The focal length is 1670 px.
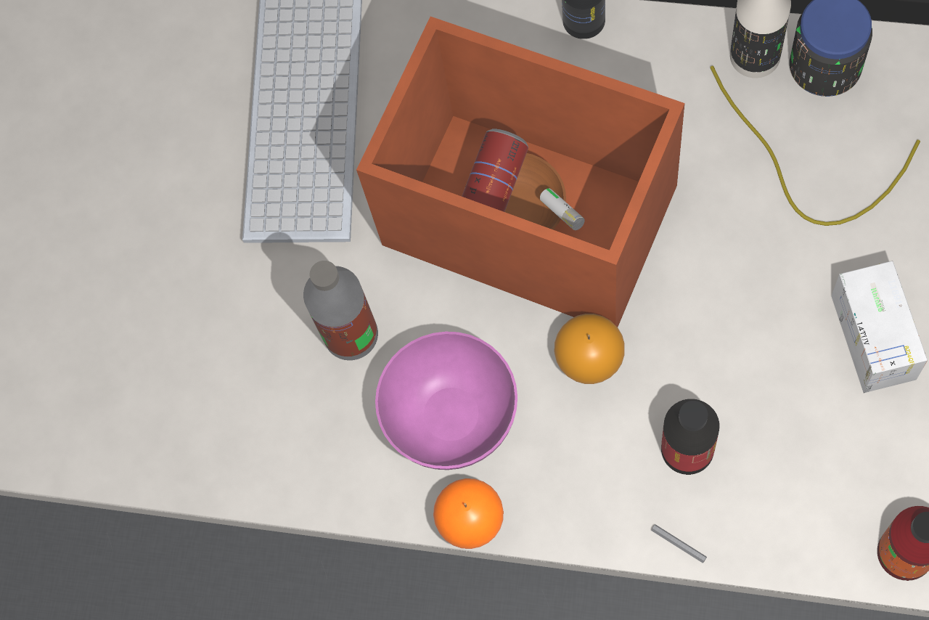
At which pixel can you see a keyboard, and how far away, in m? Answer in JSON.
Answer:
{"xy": [303, 122], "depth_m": 2.056}

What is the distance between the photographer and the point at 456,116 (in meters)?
2.054

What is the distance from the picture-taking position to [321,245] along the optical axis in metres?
2.018

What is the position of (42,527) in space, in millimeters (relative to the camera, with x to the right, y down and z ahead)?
(-644, 332, 2554)

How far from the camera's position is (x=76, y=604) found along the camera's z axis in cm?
251.0

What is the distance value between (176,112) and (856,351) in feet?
2.883

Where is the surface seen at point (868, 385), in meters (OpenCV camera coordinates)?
(0.452, 0.084, 1.873)

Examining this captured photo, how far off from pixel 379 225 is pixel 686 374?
39.5 centimetres

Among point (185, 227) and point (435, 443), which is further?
point (185, 227)

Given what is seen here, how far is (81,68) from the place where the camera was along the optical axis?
212.6 cm

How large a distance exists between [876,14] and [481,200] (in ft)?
2.297

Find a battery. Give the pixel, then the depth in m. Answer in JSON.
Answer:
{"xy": [562, 209], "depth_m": 1.948}

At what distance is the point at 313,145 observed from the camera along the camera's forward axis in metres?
2.047

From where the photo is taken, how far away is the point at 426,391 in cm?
193.9

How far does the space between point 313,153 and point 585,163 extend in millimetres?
331

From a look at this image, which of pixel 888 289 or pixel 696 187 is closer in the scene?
pixel 888 289

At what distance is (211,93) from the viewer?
6.886 ft

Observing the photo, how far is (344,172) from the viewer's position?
2031 mm

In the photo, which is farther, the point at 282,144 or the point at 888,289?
the point at 282,144
